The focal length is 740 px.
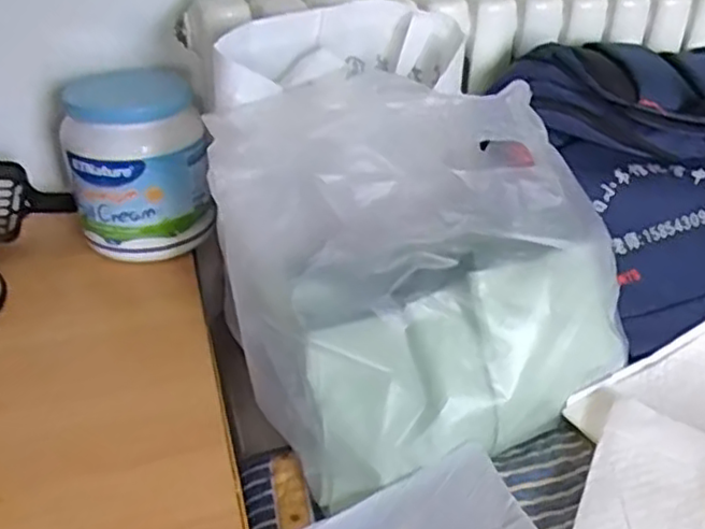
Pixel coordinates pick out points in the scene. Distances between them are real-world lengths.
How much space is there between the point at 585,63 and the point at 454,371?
370 millimetres

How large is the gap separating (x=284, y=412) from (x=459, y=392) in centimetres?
14.7

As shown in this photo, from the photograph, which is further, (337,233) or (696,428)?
(696,428)

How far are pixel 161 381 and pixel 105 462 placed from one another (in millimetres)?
103

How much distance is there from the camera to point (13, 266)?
0.82 m

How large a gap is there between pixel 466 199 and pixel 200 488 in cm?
30.1

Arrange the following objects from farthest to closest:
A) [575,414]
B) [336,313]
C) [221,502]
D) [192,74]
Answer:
1. [192,74]
2. [575,414]
3. [336,313]
4. [221,502]

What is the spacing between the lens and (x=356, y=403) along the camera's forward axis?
1.961 ft

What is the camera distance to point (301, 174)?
1.897 ft

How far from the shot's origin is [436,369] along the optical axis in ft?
2.01

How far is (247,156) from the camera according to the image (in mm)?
583

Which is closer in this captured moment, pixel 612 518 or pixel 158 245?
pixel 612 518

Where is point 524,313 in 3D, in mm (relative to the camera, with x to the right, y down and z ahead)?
(147, 42, 620)

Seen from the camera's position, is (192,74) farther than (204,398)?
Yes

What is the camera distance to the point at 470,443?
24.35 inches

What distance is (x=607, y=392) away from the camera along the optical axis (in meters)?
0.69

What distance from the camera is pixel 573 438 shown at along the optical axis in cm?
66.3

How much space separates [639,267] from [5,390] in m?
0.63

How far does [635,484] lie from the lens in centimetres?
60.0

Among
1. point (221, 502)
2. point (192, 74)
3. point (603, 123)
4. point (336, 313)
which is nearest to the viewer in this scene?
point (221, 502)

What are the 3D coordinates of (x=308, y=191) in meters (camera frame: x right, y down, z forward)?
(-0.034, -0.057, 0.584)

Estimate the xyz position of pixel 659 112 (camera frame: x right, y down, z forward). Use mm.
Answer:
(315, -156, 741)

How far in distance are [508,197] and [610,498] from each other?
0.855ft
